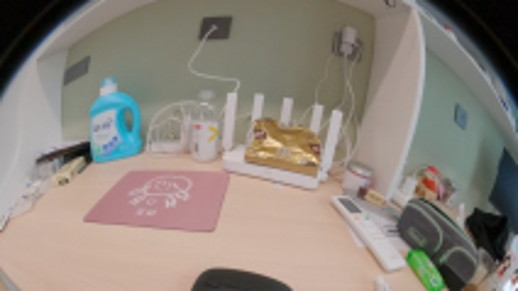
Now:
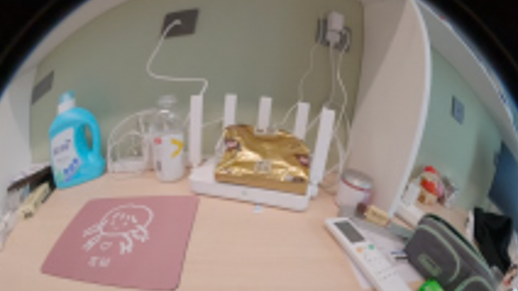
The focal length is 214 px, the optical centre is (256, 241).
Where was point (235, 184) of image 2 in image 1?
[260, 164]
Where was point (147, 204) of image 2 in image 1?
[186, 175]
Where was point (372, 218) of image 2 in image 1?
[371, 200]
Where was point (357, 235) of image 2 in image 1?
[356, 209]
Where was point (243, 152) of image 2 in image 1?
[268, 140]
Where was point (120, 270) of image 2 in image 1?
[167, 217]
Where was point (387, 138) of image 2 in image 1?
[386, 136]
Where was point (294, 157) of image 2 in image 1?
[308, 146]
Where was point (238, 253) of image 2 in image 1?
[261, 212]
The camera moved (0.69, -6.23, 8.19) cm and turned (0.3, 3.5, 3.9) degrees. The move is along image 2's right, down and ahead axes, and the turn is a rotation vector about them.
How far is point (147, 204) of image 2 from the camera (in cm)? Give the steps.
In image 1: (186, 175)
Lens distortion: too large to triangulate
Depth by eye ≈ 34.6 cm
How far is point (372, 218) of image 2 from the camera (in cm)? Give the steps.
In image 1: (371, 200)
Lens distortion: too large to triangulate
Depth by eye ≈ 34.1 cm
